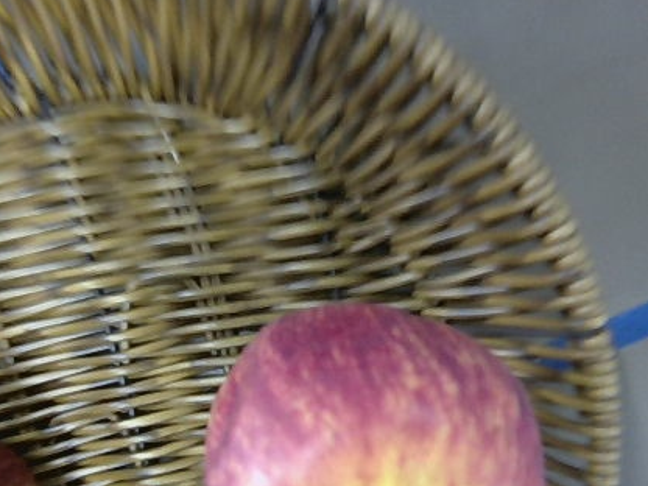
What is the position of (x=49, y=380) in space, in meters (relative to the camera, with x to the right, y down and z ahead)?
(-0.086, 0.043, 0.223)

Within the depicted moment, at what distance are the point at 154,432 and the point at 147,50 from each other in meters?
0.12

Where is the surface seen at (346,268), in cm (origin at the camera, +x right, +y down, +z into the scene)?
(0.7, 0.8, 22.0)

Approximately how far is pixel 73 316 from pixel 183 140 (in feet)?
0.21

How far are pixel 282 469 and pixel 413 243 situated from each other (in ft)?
0.38

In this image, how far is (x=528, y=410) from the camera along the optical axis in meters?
0.12

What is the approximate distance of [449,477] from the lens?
0.11 m

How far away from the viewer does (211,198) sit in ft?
0.71

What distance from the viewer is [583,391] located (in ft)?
0.64

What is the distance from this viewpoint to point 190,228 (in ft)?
0.72

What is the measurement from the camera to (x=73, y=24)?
0.18 metres

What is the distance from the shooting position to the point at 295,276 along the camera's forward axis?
0.22 m

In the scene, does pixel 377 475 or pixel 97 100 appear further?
pixel 97 100

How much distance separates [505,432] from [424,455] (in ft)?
0.05

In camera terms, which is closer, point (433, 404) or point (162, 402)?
point (433, 404)

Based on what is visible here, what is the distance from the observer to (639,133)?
0.728 feet

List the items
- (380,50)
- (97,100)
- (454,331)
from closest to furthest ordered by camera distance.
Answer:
(454,331)
(380,50)
(97,100)

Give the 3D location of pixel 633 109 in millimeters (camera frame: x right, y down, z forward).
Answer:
(91, -39, 221)

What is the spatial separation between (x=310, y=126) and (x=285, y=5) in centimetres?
3.6

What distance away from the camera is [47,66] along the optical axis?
0.20 m

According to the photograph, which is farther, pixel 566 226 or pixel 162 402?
pixel 162 402

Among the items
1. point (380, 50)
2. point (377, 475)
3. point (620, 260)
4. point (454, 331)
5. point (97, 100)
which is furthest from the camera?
point (620, 260)

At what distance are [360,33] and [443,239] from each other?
0.202 ft
